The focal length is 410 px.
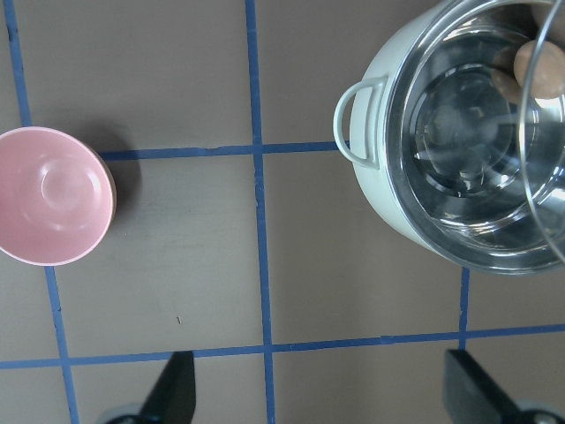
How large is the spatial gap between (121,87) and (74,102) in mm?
52

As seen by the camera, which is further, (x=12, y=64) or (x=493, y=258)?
(x=12, y=64)

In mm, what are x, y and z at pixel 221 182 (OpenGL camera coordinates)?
(-72, 32, -450)

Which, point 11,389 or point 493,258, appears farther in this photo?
point 11,389

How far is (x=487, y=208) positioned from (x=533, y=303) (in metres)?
0.17

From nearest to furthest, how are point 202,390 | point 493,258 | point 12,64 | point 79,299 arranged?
1. point 493,258
2. point 12,64
3. point 79,299
4. point 202,390

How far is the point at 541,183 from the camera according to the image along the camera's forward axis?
16.20 inches

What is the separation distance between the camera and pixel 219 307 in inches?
18.86

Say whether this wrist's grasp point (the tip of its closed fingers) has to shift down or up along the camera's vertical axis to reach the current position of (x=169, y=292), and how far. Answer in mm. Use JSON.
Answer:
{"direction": "down", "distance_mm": 36}

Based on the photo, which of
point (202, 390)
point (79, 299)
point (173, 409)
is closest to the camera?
point (173, 409)

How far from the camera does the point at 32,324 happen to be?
47.2cm

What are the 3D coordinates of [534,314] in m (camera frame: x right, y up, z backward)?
(0.305, -0.126, -0.500)

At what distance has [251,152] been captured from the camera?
446mm

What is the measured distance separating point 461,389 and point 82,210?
41.6 centimetres

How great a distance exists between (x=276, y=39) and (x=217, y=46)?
62 millimetres

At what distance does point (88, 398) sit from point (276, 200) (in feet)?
1.09

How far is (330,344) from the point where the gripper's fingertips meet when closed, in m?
0.35

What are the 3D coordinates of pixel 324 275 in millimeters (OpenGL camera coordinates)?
(45, -75, -477)

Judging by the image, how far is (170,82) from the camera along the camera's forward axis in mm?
427

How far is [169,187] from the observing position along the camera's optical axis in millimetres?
449

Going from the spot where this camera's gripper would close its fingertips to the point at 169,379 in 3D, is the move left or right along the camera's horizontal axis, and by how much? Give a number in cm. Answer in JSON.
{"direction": "left", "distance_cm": 4.7}

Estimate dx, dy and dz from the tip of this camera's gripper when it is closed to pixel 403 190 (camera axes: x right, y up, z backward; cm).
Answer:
(8.2, 7.5, -16.5)

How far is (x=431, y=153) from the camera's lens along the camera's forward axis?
16.31 inches

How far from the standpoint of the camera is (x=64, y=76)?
42.1 cm

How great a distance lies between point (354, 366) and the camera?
0.50 metres

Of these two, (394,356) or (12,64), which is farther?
(394,356)

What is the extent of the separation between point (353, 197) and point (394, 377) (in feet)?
0.77
